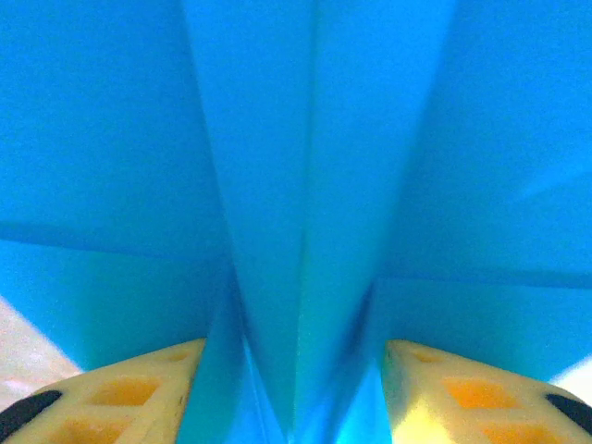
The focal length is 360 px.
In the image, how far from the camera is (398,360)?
0.081 m

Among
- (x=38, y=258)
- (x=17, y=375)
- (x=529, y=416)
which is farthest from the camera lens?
(x=17, y=375)

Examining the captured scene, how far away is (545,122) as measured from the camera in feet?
0.231

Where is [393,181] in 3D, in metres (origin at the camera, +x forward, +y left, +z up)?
(0.076, -0.020, 0.008)

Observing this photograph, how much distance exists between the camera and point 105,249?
0.081 m

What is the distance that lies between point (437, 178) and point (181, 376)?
6.6cm

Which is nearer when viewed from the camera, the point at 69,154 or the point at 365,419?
the point at 69,154

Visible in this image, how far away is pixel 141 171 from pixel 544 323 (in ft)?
0.312

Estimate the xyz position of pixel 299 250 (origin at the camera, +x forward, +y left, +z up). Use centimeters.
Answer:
(7.3, -0.1, -0.6)

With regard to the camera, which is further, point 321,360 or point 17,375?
point 17,375

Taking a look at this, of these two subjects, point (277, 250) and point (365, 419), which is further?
point (365, 419)

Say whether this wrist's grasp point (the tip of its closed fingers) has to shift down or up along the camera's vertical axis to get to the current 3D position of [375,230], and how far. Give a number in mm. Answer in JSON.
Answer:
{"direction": "up", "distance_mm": 28}

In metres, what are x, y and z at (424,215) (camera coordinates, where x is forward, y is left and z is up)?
(0.079, -0.028, 0.001)

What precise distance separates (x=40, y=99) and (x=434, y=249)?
8.7 centimetres

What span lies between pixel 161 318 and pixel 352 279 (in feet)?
0.151

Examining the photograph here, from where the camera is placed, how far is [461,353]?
85 millimetres

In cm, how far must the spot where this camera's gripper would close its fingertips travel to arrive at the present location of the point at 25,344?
8.1

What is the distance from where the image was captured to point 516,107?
70 mm

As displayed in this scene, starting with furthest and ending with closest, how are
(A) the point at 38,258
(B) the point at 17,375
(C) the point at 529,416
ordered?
(B) the point at 17,375
(A) the point at 38,258
(C) the point at 529,416

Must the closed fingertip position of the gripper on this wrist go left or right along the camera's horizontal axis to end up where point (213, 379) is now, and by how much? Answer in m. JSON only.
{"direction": "left", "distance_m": 0.019}

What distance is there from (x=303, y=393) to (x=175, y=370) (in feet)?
0.106

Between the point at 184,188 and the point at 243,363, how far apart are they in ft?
0.150

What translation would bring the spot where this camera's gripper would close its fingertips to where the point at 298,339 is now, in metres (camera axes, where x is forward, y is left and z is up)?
(-0.014, 0.001, 0.004)

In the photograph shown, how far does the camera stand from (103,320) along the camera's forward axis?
86mm

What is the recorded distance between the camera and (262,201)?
0.237 feet

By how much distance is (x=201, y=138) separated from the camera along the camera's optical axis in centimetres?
7.5

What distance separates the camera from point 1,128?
0.071 meters
